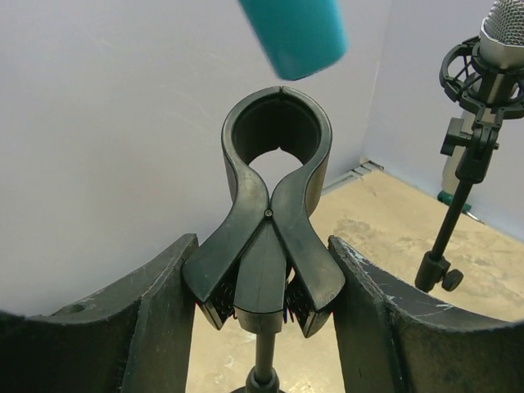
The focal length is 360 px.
**Question:** Which side should I shove the microphone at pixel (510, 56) from, right or left, so it slides out of the frame across the closer side edge?
**Answer:** Left

**Question:** Which direction, left or right, do you sweep the microphone to get it farther from the gripper, as the camera sees it?
**Answer:** Right

**Question:** A rope from the camera is just long enough to reach the microphone. Would it reach the black clip too?
**Answer:** Yes

